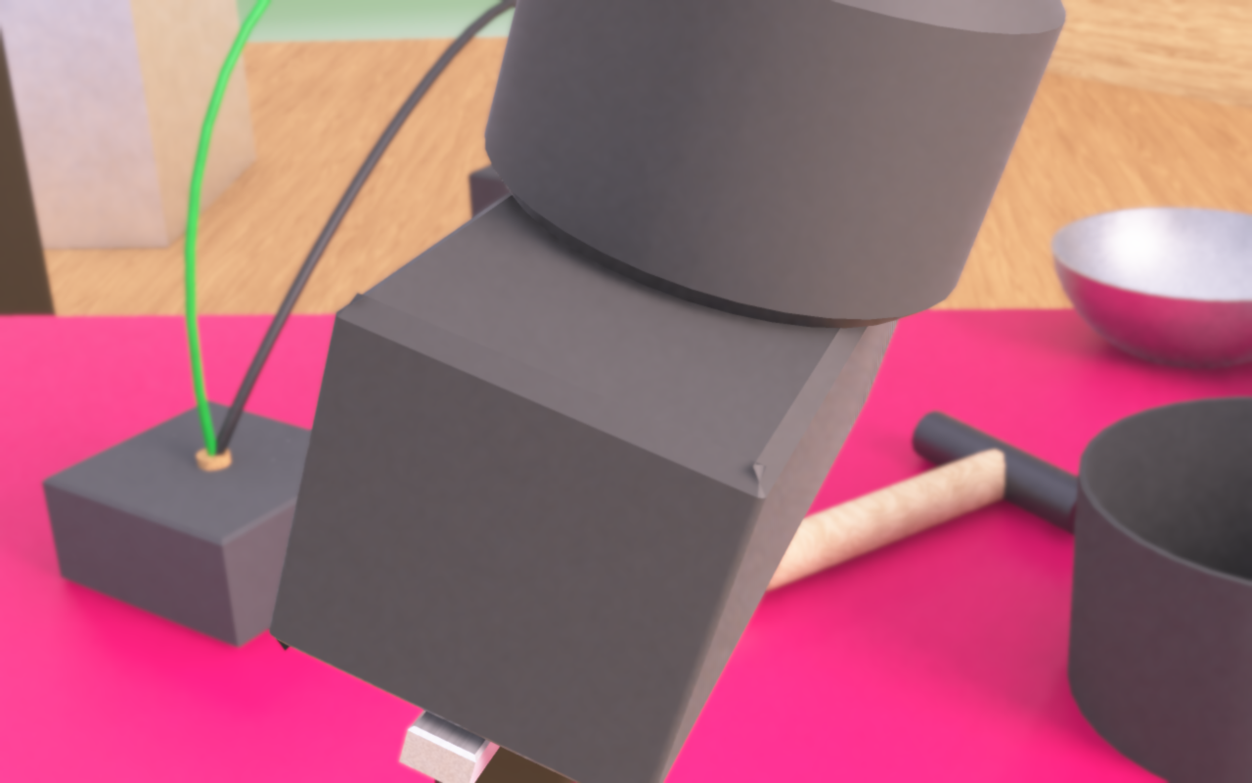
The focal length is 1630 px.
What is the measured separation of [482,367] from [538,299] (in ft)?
0.054

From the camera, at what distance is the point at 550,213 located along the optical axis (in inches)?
7.75

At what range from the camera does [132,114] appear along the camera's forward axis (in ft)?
11.017

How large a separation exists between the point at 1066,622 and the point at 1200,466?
0.296 feet

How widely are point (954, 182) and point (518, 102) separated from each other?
0.053 meters

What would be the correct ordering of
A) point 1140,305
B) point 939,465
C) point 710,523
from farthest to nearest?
point 1140,305 → point 939,465 → point 710,523

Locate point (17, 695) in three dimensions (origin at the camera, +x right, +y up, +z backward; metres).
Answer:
(-0.261, -0.130, -0.701)

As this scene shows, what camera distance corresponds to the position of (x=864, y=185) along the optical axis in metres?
0.186

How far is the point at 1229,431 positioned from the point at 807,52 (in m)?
0.590

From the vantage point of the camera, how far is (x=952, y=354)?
1004mm

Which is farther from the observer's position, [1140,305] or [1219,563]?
[1140,305]

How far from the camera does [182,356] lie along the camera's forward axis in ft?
3.433

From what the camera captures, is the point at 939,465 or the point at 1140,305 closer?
the point at 939,465

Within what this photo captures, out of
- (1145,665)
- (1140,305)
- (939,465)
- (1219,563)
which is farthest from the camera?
(1140,305)

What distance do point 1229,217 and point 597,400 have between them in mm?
963

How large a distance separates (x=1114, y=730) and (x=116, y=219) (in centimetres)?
313.0

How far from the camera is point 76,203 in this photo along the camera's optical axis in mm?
3447

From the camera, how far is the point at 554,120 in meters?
0.194

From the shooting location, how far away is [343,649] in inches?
7.52

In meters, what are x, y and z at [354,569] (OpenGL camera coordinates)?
(-0.031, -0.020, -0.186)

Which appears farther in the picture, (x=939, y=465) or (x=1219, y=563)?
(x=939, y=465)

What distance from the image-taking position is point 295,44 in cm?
536.2

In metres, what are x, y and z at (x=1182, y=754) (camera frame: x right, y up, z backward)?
(0.208, -0.135, -0.610)
